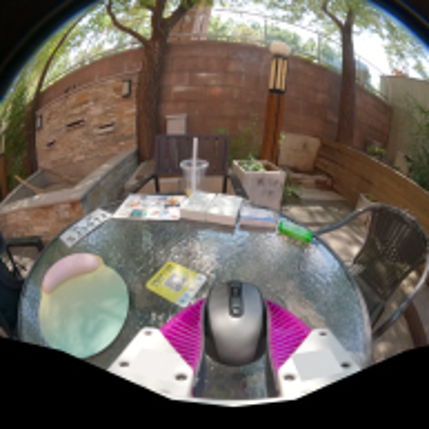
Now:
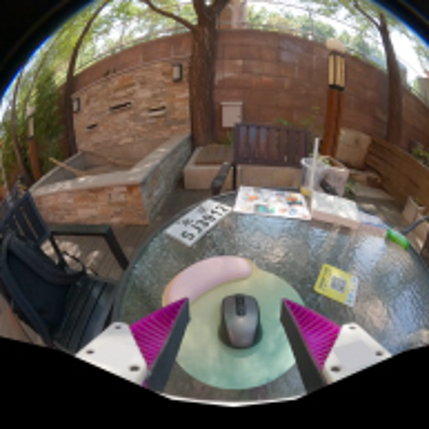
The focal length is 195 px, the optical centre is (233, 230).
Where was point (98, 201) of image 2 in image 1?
[49, 218]
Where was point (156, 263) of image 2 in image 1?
[47, 261]
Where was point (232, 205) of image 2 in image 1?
[113, 212]
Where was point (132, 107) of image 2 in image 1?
[85, 125]
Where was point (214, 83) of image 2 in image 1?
[161, 97]
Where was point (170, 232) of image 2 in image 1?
[61, 237]
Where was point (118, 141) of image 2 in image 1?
[73, 158]
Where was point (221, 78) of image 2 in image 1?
[168, 92]
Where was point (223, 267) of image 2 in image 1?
[75, 262]
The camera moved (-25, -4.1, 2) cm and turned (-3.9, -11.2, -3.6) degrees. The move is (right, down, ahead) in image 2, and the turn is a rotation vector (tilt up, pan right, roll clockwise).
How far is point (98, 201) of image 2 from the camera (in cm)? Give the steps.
Same point in image 1: (49, 218)
Lens distortion: too large to triangulate
Estimated depth ≈ 150.1 cm
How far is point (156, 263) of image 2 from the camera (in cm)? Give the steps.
Same point in image 1: (47, 261)
Lens distortion: too large to triangulate
Estimated depth ≈ 37.1 cm
